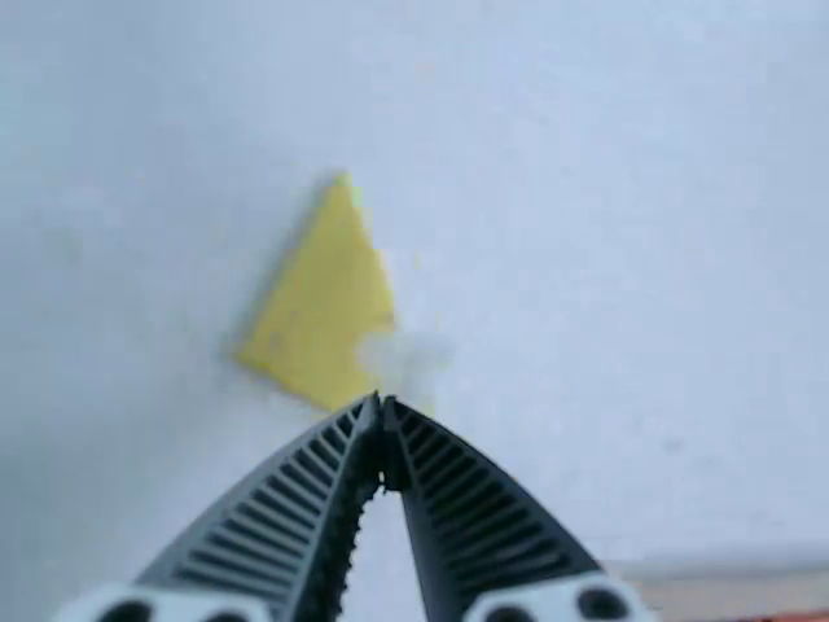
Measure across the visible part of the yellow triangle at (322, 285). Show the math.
Physical size: about 4.1 cm
Opposite edges: (279, 260), (393, 327)
Apparent size = sqrt((393 - 279)^2 + (327 - 260)^2) = 132 px
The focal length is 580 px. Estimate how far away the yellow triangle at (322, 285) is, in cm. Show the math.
Depth = focal length * physical size / apparent size = 580 * 4.1 / 132 = 18.0 cm
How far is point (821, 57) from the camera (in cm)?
23.4
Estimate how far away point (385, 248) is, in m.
0.188
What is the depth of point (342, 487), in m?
0.099
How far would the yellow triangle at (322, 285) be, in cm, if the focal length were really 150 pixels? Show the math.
Depth = focal length * physical size / apparent size = 150 * 4.1 / 132 = 4.7 cm
